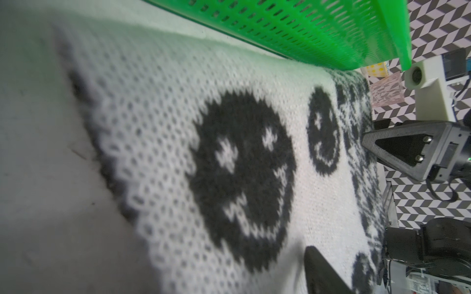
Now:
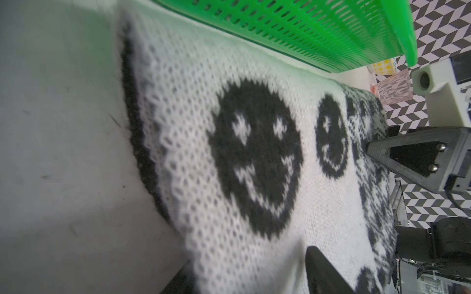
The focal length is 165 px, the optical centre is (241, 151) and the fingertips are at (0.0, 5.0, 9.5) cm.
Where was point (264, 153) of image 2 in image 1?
[254, 174]
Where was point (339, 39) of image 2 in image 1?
[334, 40]
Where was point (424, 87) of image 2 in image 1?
[416, 82]
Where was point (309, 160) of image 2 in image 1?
[302, 164]
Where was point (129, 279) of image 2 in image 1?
out of view
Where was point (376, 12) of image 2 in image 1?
[373, 14]
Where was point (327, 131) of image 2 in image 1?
[318, 128]
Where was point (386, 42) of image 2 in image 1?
[381, 45]
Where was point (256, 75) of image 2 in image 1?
[238, 84]
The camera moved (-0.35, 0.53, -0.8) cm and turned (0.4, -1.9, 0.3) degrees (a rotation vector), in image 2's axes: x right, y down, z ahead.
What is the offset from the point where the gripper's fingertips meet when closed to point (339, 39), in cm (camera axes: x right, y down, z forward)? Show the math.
Match in image 1: (334, 40)
Lens distortion: small
Without the rotation = (334, 40) rotated by (-0.4, 1.9, -0.3) degrees = (340, 39)
Disparity in x = 340 − 339 = 1 px, too small to triangulate
Depth ≈ 15.8 cm
Right of the camera ≈ 9.4 cm
Down from the camera ≈ -10.2 cm
Offset = (right, down, depth) − fingertips = (9.4, -10.2, 15.8) − (0.0, 5.0, 9.5) = (9.4, -15.2, 6.3) cm
Between the fingers? no
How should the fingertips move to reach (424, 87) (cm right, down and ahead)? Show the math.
Match in image 1: (416, 82)
Lens distortion: small
Without the rotation = (416, 82) rotated by (-0.4, 1.9, -0.3) degrees = (427, 80)
Disparity in y = 80 − 87 = -7 px, too small to triangulate
Depth ≈ 19.6 cm
Right of the camera ≈ 21.8 cm
Down from the camera ≈ -7.3 cm
Offset = (right, down, depth) − fingertips = (21.8, -7.3, 19.6) − (0.0, 5.0, 9.5) = (21.8, -12.3, 10.1) cm
Between the fingers? no
